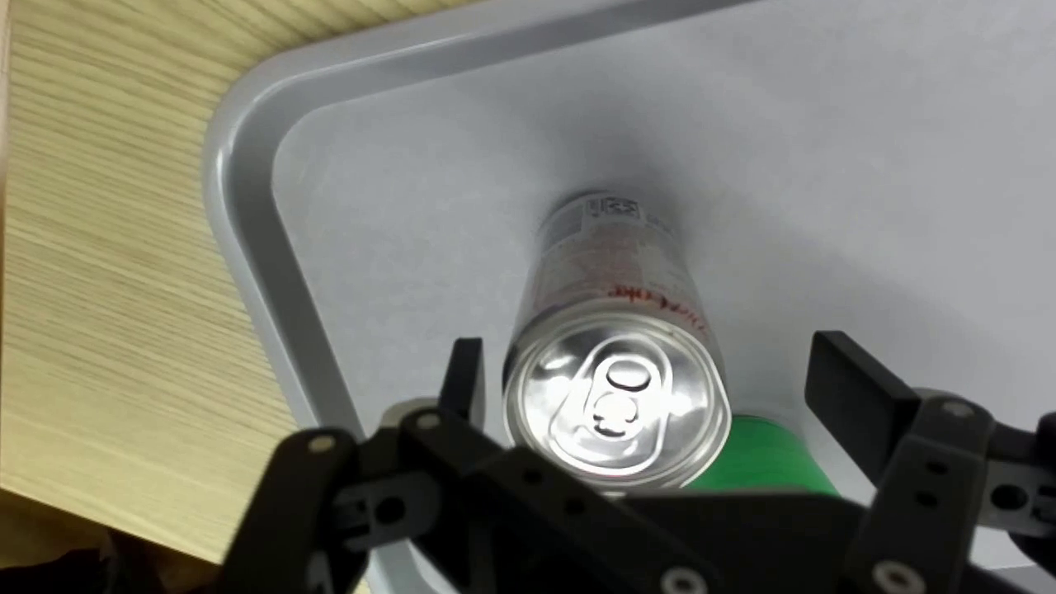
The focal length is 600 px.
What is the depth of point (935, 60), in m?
0.200
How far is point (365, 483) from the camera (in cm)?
11.1
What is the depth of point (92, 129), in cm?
24.1
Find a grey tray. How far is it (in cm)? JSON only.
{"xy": [837, 124], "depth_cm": 21.1}
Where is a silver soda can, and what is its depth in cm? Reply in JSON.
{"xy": [614, 393], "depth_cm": 14.2}
